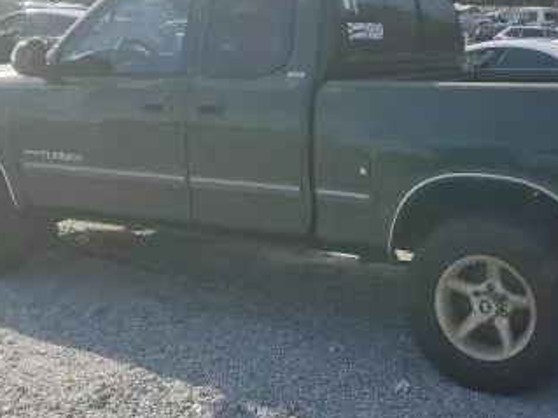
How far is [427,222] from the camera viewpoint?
4.72 metres

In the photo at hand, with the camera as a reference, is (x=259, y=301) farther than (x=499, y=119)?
Yes

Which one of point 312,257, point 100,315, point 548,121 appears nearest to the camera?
point 548,121

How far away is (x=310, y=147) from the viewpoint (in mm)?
4776

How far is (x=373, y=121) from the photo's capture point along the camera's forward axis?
4.52 metres

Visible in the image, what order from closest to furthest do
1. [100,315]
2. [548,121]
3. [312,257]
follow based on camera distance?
[548,121] < [100,315] < [312,257]

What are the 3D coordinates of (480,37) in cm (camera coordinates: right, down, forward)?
(732, -626, 3240)

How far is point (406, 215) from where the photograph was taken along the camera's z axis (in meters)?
4.63

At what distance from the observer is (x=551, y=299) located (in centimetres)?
411

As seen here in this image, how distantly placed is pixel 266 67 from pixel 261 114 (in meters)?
0.27

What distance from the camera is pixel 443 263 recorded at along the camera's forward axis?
14.4ft

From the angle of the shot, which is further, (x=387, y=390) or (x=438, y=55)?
(x=438, y=55)

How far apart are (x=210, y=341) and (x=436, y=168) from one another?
5.57 ft

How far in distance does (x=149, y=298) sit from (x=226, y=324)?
0.76 m

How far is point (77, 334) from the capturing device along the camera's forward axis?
211 inches

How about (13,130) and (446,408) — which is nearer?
(446,408)

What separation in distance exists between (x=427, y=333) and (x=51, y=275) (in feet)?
10.2

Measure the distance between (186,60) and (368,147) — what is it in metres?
1.37

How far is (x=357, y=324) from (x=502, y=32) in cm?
2616

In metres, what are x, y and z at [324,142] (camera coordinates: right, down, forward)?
(0.24, -0.35, 4.73)

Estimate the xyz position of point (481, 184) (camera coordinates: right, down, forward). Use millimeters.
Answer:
(987, -120, 4333)

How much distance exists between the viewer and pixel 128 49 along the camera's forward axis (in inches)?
223

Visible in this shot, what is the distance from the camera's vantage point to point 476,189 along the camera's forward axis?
174 inches
